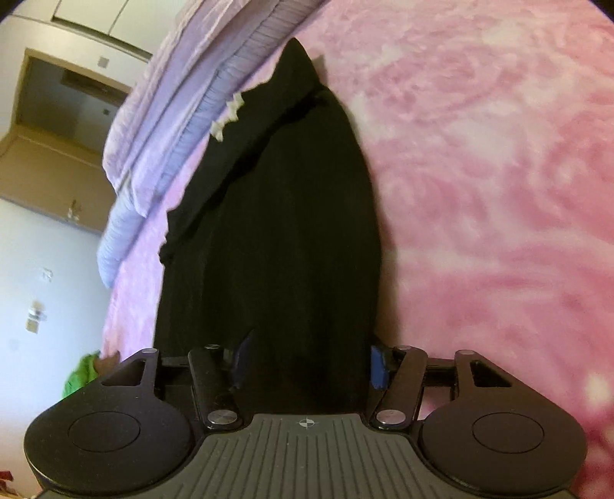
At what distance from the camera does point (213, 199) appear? approximately 39.0 cm
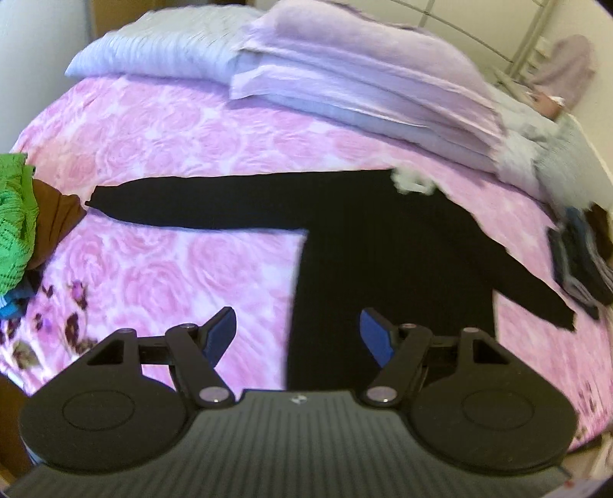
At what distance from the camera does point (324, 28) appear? approximately 54.6 cm
